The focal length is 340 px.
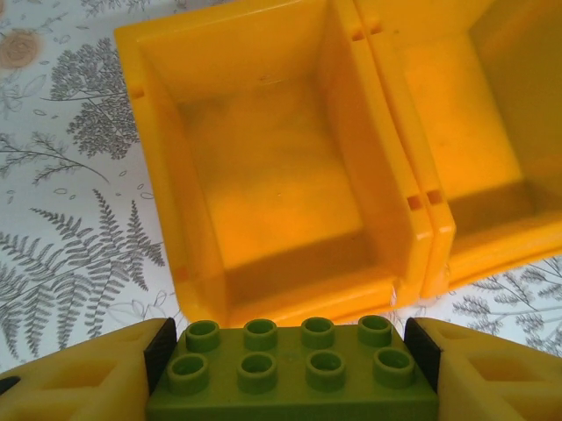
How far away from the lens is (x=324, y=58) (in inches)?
8.44

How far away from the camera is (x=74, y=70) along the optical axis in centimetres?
24.4

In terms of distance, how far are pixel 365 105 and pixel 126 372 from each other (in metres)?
0.151

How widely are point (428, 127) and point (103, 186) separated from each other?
233 mm

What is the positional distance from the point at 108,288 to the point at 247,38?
181 mm

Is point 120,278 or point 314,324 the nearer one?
point 314,324

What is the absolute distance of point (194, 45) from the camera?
0.181m

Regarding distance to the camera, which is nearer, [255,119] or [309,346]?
[309,346]

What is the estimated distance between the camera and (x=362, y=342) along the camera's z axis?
90 mm

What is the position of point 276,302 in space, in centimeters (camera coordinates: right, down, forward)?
(-0.5, 5.4, 20.4)

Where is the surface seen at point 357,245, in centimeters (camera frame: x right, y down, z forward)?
(5.0, 2.3, 23.2)

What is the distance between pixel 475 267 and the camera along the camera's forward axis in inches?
7.80

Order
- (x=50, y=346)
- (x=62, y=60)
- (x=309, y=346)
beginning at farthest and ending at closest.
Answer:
(x=62, y=60), (x=50, y=346), (x=309, y=346)

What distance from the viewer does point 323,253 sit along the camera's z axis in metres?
0.231

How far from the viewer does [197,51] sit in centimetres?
18.6

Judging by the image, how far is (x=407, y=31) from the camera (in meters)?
0.234

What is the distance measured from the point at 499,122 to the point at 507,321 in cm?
14.0
